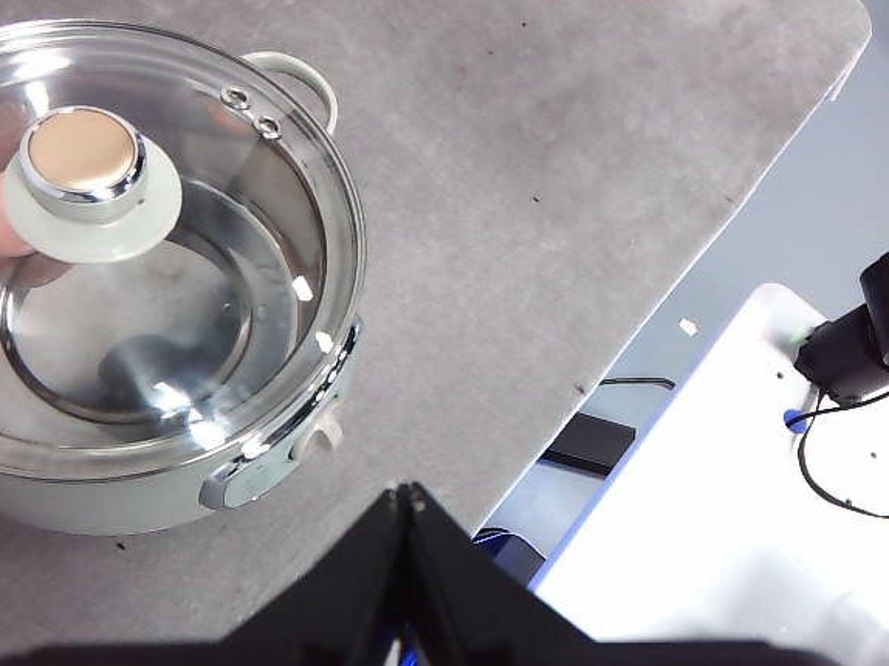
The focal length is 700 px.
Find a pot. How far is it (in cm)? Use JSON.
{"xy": [101, 494], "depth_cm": 29.7}
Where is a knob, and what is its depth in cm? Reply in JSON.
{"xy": [89, 178], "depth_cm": 27.2}
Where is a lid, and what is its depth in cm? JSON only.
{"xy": [225, 225], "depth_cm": 43.1}
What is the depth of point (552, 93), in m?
0.616
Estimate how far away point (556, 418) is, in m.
0.497
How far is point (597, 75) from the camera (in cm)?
63.7
